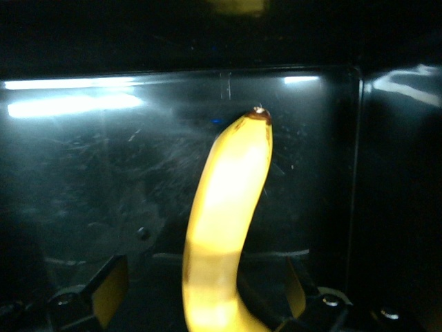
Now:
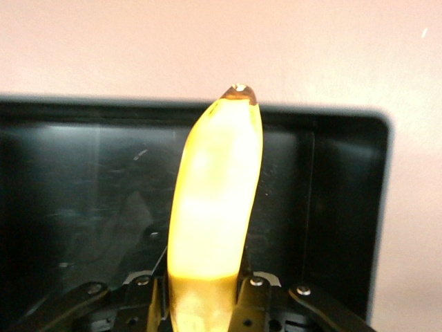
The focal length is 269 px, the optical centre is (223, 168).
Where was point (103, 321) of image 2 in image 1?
on the gripper
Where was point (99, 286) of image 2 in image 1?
on the gripper
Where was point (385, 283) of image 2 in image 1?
out of view
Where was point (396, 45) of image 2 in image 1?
out of view
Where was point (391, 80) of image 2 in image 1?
out of view
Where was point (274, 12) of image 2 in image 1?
out of view
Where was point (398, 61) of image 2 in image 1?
out of view
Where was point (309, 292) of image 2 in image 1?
on the gripper
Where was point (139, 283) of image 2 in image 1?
on the gripper
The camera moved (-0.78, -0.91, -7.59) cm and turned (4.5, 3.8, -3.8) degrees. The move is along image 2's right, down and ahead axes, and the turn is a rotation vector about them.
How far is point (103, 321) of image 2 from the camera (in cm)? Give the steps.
Match in image 1: it moves with the camera, so can't triangulate
Depth by eye ≈ 10.5 cm
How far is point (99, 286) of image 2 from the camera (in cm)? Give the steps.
Match in image 1: it moves with the camera, so can't triangulate
Depth by eye ≈ 11.2 cm
